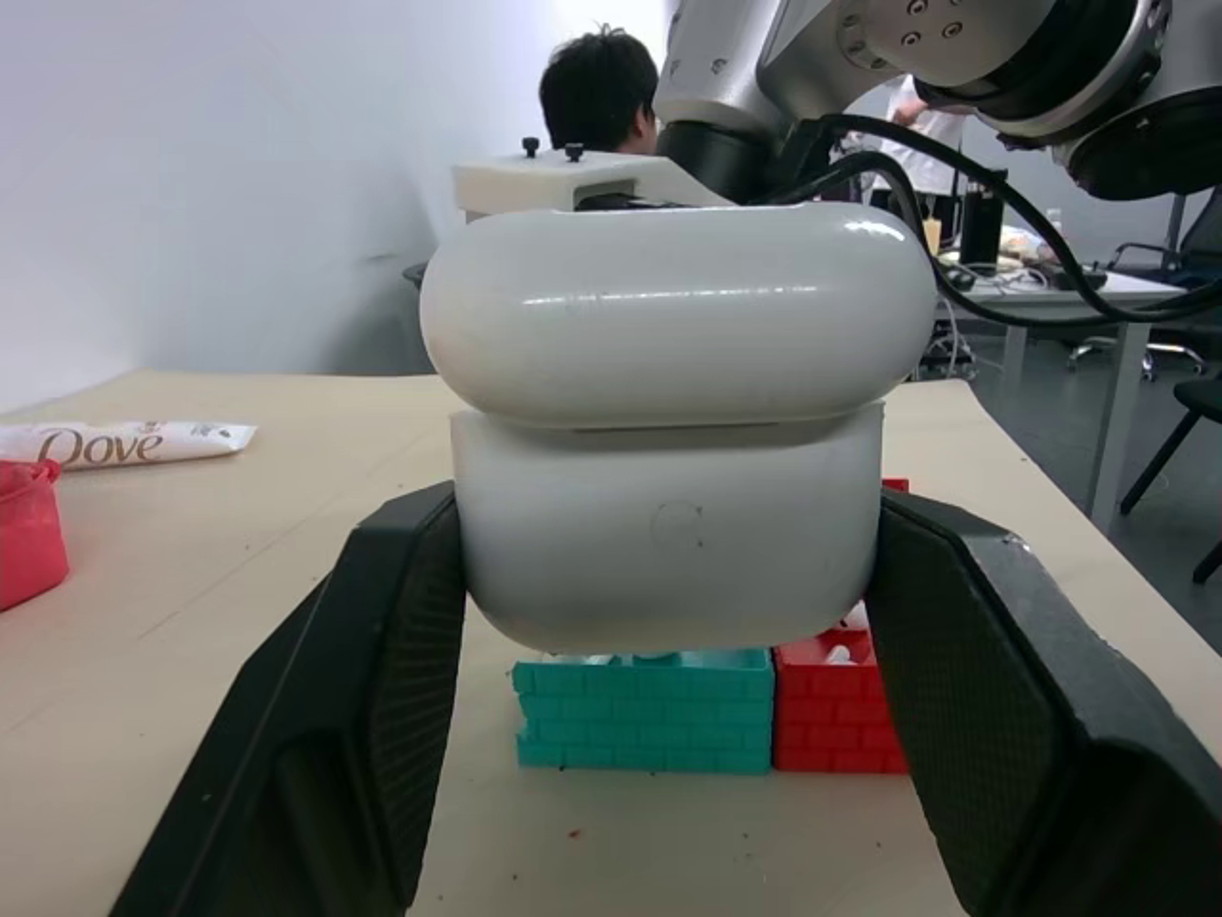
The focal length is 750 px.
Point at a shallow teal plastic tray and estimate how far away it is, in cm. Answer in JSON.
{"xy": [684, 711], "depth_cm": 21.6}
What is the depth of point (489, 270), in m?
0.08
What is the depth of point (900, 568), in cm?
8.5
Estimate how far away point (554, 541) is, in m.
0.08
